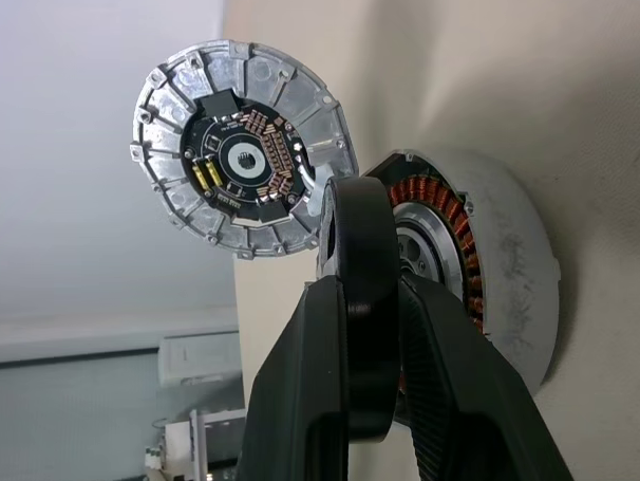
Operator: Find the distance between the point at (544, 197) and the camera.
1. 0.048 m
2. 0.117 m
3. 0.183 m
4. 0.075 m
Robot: 2
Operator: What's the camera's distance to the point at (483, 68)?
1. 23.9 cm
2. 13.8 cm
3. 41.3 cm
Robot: 2
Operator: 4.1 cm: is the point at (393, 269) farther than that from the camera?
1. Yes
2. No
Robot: 1
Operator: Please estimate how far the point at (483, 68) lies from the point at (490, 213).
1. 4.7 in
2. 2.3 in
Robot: 2
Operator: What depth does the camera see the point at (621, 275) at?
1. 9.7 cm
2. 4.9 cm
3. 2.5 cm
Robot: 1
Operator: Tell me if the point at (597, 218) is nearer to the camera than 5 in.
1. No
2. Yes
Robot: 2
